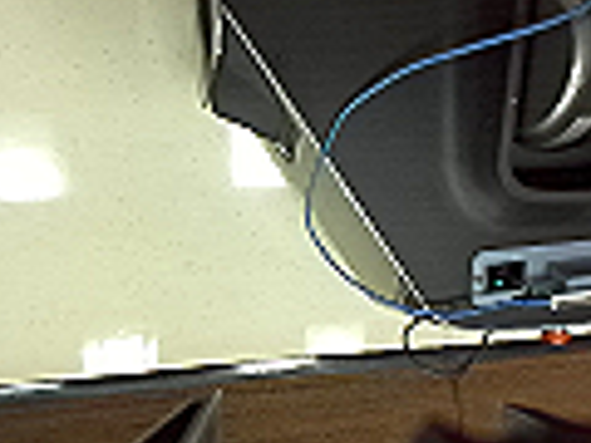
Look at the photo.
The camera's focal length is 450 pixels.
**Question:** nearer the camera? the point at (480, 95) or the point at (371, 391)
**Answer:** The point at (480, 95) is the nearer one.

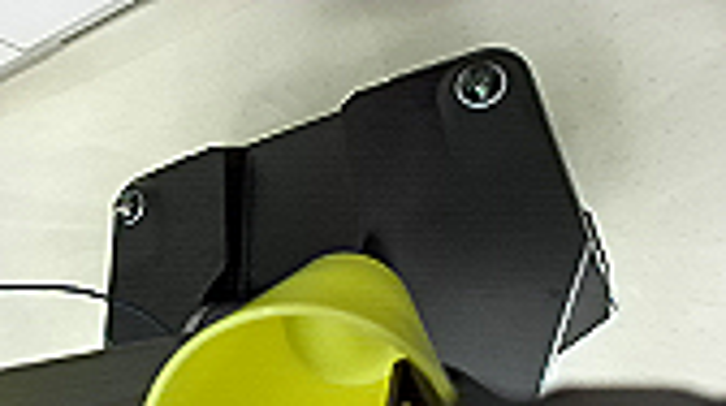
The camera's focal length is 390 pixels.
**Question:** nearer the camera? the point at (265, 131) or the point at (512, 97)
**Answer:** The point at (512, 97) is the nearer one.

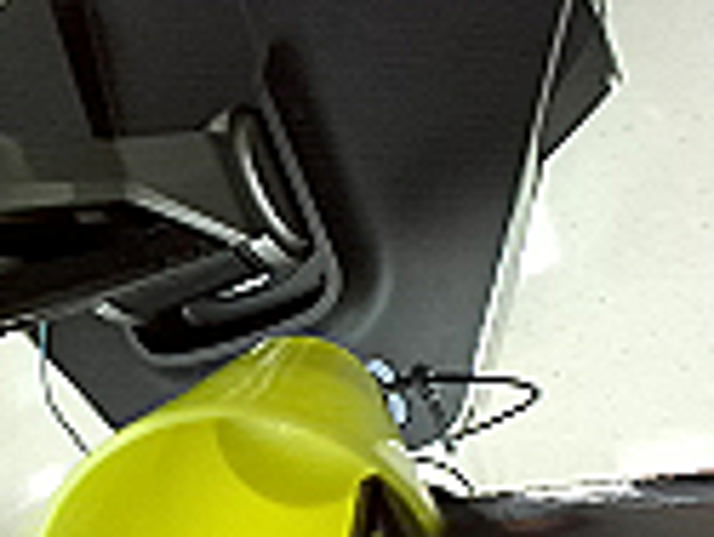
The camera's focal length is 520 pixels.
**Question:** nearer the camera? the point at (128, 265) or the point at (574, 128)
**Answer:** The point at (128, 265) is the nearer one.

